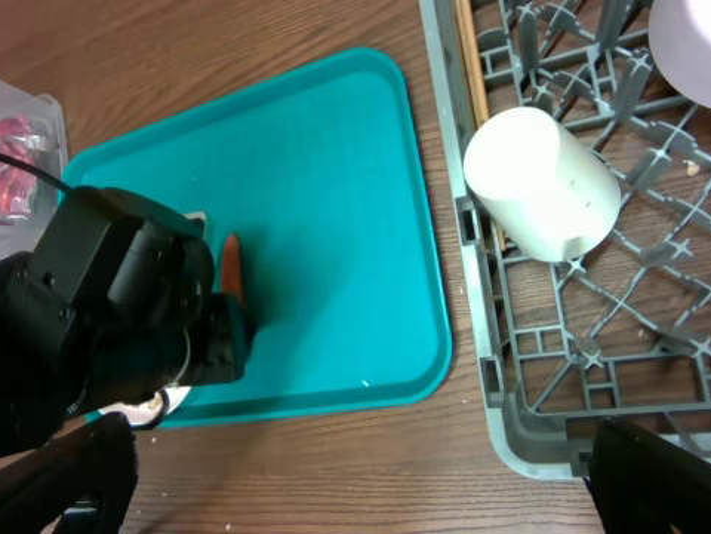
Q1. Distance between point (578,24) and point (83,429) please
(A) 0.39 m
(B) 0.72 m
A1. (A) 0.39 m

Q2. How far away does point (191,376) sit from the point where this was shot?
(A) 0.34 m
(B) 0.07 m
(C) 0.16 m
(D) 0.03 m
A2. (A) 0.34 m

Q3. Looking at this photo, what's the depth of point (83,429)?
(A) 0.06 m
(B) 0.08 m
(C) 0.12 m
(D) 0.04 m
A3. (B) 0.08 m

